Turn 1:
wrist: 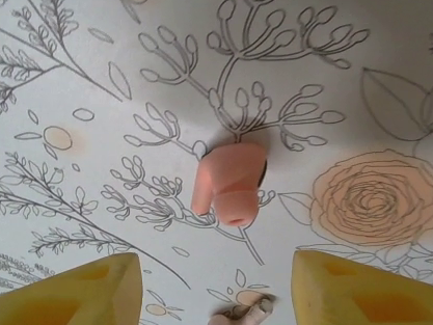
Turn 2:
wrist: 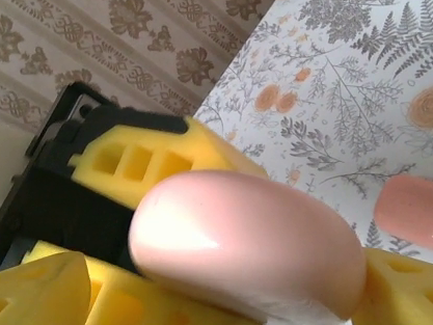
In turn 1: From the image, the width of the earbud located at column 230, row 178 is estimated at 2 cm.
